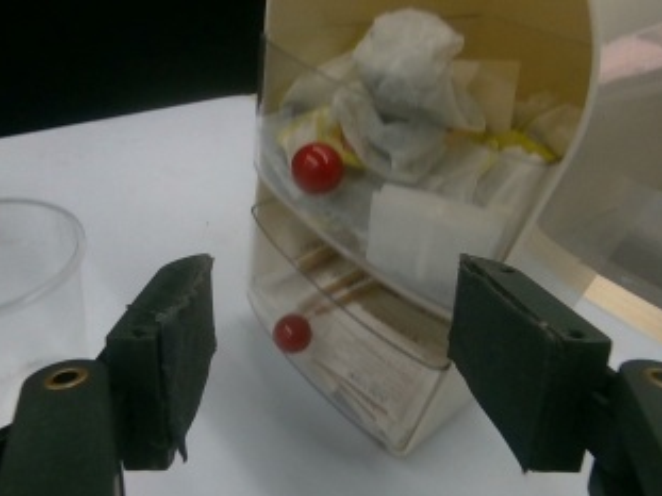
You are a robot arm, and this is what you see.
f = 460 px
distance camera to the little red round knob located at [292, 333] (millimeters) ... 199
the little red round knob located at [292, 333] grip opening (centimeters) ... 1.7
